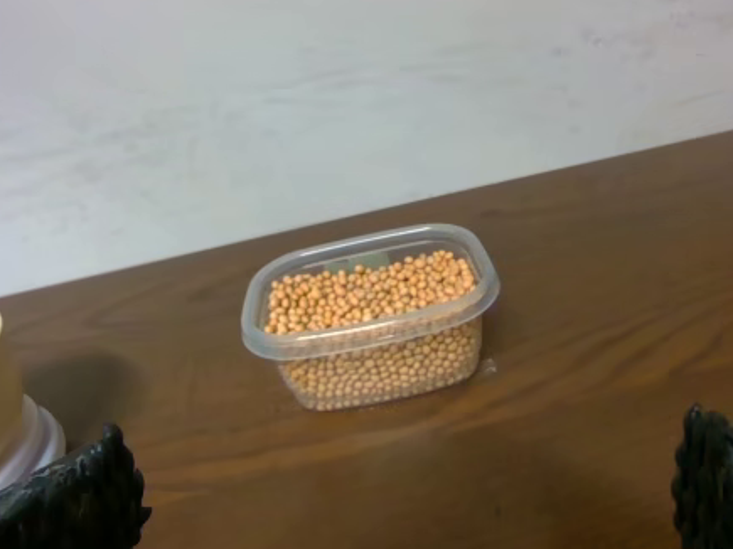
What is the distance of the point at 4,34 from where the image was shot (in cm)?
50.2

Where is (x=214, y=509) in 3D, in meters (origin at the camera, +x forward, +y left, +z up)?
(0.309, 0.085, -0.132)

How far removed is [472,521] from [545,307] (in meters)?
0.188

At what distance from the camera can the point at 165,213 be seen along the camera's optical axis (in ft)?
1.958

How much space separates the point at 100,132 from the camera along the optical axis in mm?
550

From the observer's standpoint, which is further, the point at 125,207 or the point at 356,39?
the point at 125,207

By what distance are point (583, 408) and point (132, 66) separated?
0.492m

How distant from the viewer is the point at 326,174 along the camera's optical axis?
1.969 feet

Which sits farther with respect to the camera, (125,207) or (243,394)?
(125,207)

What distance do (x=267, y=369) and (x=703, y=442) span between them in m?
0.356

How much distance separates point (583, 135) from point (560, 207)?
131 mm

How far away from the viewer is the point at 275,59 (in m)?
0.541

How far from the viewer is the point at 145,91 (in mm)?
539

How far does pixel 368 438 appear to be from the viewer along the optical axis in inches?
13.00

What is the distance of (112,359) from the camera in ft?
1.541

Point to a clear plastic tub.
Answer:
(373, 367)

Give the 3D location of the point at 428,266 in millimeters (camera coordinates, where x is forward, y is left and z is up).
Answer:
(383, -44, 5)

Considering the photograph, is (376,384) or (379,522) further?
(376,384)
